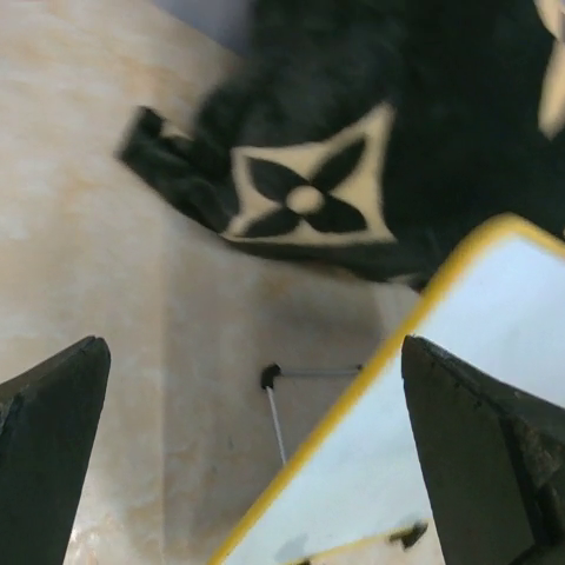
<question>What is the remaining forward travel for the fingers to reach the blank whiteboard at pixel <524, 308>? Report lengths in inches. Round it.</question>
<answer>3</answer>
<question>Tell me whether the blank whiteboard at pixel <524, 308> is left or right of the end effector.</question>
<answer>right</answer>
